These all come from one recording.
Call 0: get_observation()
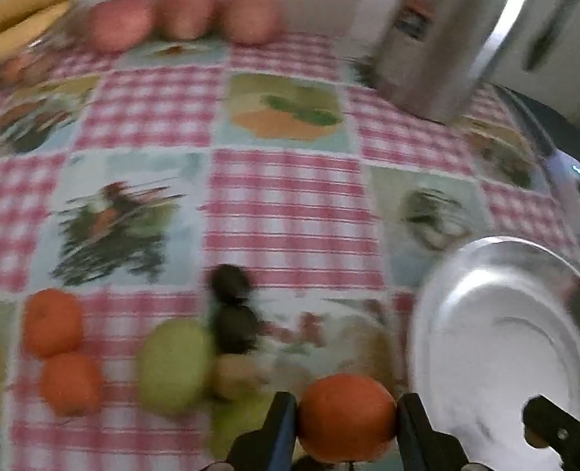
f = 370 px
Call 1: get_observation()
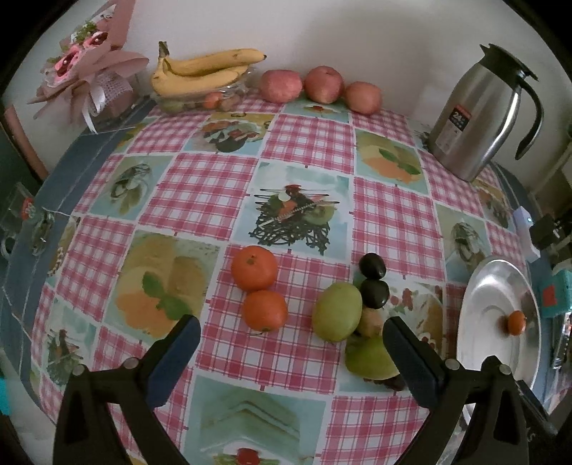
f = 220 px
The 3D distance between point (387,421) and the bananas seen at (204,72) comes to 57 centimetres.
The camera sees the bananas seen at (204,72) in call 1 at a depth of 28 centimetres.
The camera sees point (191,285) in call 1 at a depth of 20 centimetres.
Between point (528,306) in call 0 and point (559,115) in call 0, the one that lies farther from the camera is point (559,115) in call 0.
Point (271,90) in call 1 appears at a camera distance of 31 centimetres.
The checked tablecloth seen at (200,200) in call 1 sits 24 centimetres from the camera.
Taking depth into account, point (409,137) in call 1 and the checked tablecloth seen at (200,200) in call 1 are 38 centimetres apart.
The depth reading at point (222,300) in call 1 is 19 centimetres.
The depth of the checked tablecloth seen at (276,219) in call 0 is 26 centimetres.
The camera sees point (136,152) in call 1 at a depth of 27 centimetres.
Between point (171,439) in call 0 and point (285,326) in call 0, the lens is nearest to point (171,439) in call 0.
